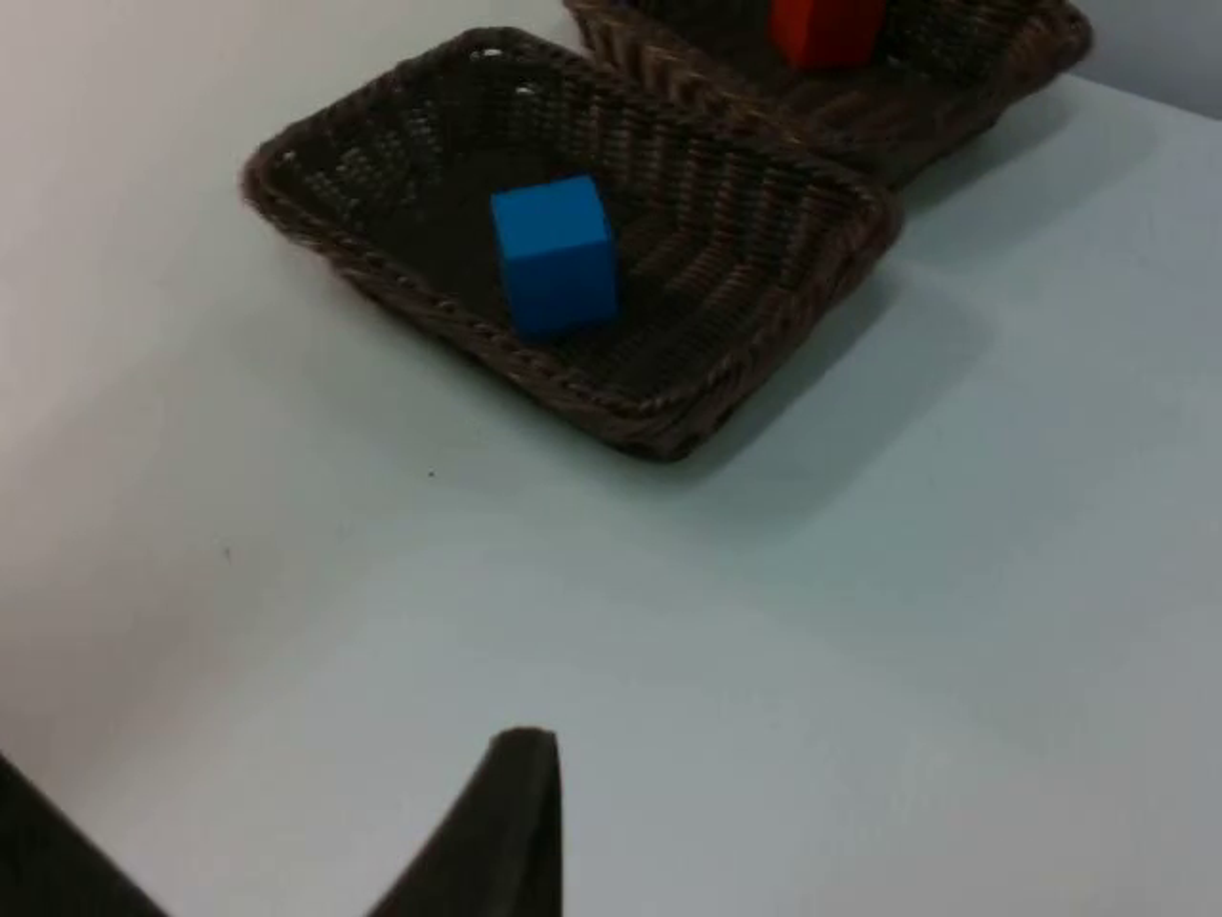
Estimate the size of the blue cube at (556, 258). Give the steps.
True span ≈ 7.0 cm
Edge pixels: (541, 184), (571, 330)
Span in the image = √((571 - 541)² + (330 - 184)²) = 149 px
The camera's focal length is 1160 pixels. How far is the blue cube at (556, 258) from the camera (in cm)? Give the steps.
Depth = focal length × true span / span in the image = 1160 × 7.0 / 149 = 54.5 cm
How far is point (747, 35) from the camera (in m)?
0.730
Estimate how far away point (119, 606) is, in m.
0.486
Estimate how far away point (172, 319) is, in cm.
60.4
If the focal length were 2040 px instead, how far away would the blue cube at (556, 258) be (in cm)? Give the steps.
Depth = focal length × true span / span in the image = 2040 × 7.0 / 149 = 95.8 cm
